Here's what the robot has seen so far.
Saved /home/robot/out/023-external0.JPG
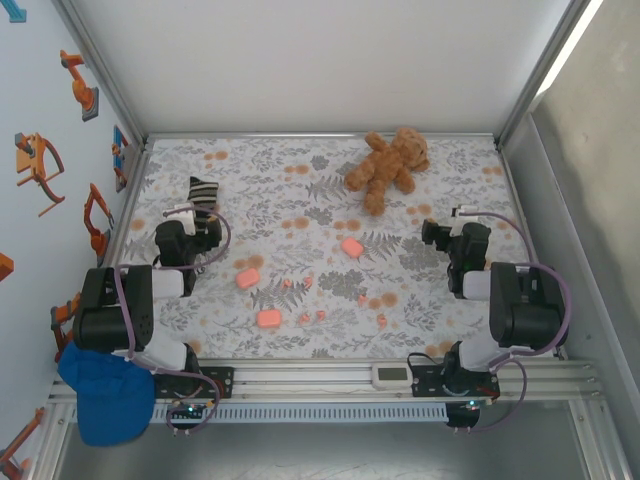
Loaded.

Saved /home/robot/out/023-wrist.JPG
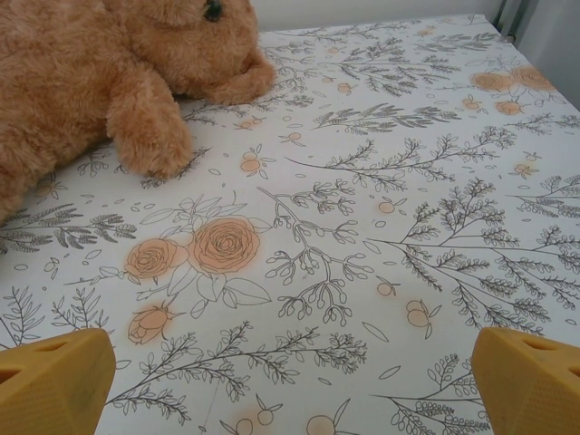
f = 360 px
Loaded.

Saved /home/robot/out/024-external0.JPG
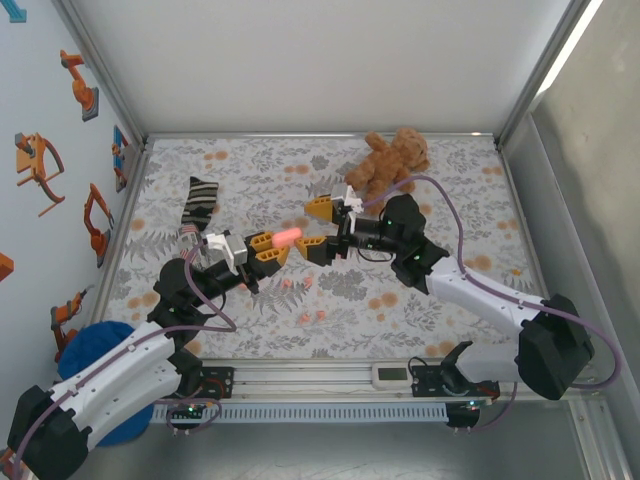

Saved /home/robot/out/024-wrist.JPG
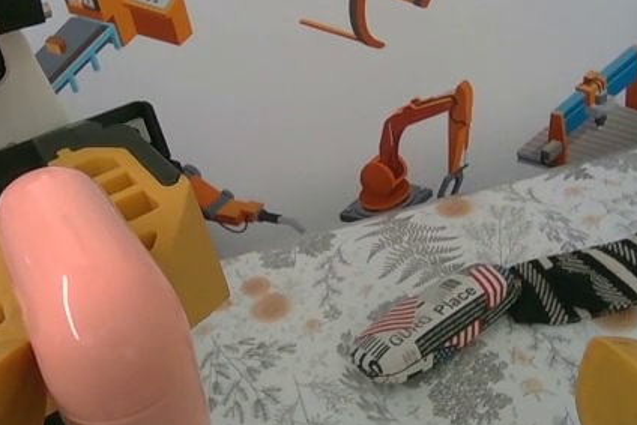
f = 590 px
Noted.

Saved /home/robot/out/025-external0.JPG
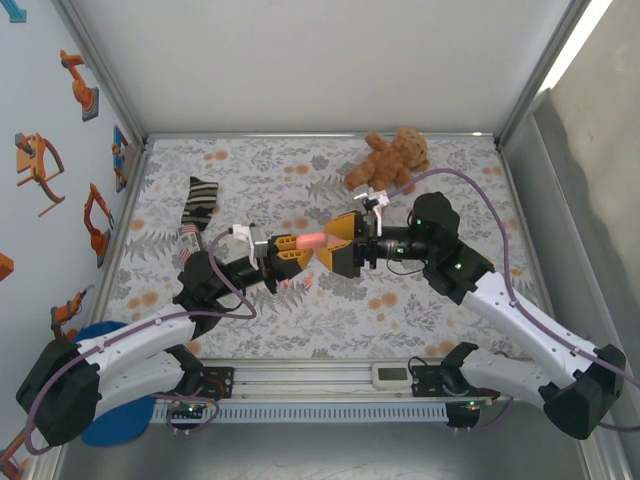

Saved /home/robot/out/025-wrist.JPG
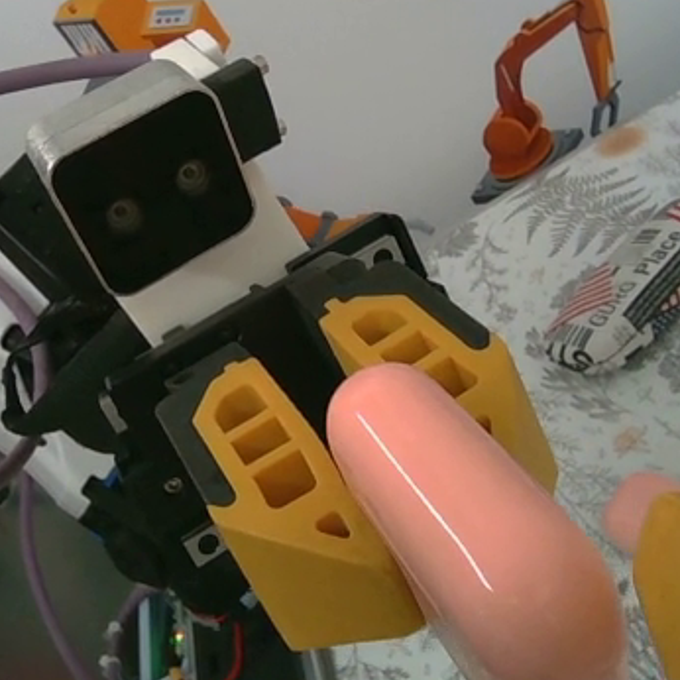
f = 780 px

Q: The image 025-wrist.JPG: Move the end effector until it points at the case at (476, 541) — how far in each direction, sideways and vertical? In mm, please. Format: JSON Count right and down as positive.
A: {"right_mm": 30, "down_mm": 7}
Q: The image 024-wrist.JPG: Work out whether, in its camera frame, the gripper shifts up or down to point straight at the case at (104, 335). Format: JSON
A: {"estimate": "up"}
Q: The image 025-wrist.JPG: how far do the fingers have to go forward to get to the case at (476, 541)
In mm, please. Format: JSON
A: {"estimate_mm": 6}
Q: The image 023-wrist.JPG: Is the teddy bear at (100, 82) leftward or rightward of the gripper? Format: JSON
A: {"estimate": "left"}
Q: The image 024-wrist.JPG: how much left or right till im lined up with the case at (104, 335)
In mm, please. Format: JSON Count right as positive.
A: {"right_mm": -28}
